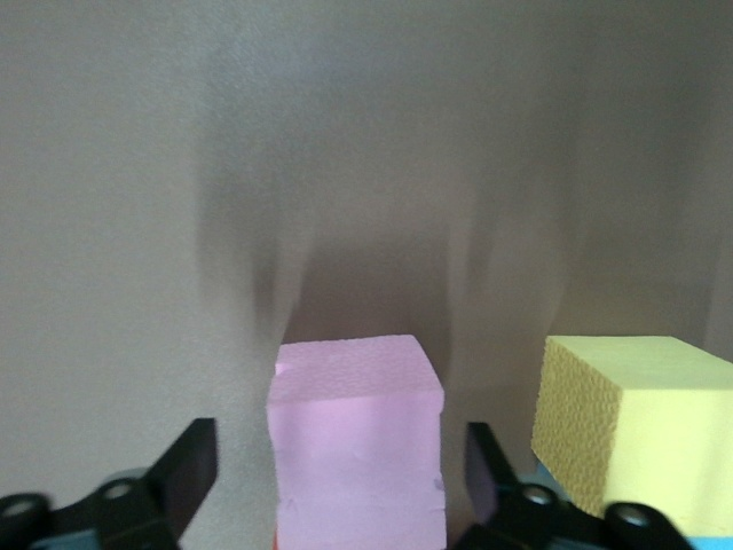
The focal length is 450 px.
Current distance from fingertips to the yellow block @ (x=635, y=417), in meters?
0.104

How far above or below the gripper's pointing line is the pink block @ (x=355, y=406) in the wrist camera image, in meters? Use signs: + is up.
0.026

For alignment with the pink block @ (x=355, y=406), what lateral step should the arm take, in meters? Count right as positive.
0.006

